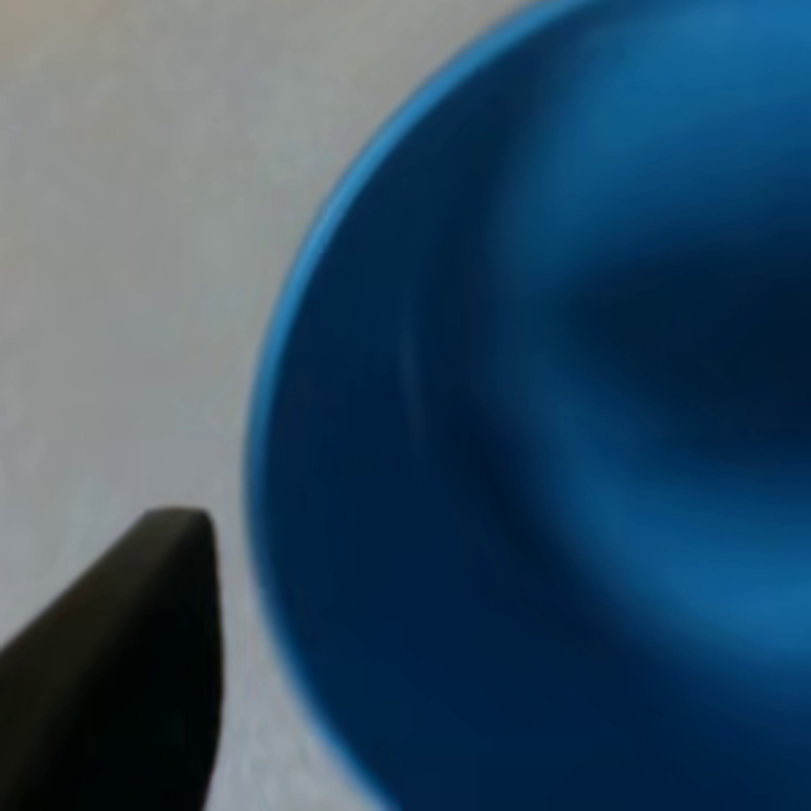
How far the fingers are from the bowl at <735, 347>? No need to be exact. 3 inches.
